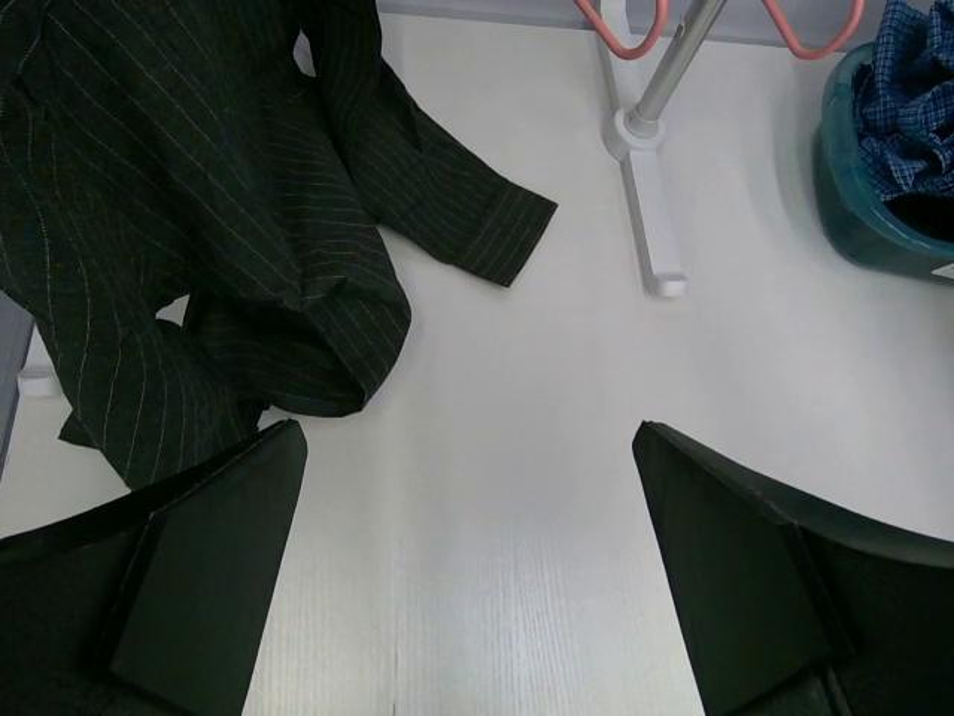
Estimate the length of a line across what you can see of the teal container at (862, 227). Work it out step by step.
Actual size ≈ 20.5 cm
Edge pixels: (826, 85), (904, 275)
Apparent size = √((904 - 826)² + (275 - 85)²) = 205 px
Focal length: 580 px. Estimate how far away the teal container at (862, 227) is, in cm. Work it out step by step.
Depth = focal length × actual size / apparent size = 580 × 20.5 / 205 = 58.0 cm
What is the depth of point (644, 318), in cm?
53.5
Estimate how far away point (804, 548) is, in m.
0.077
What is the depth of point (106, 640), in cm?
7.0
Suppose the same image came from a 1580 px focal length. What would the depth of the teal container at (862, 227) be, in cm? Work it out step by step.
Depth = focal length × actual size / apparent size = 1580 × 20.5 / 205 = 158.0 cm
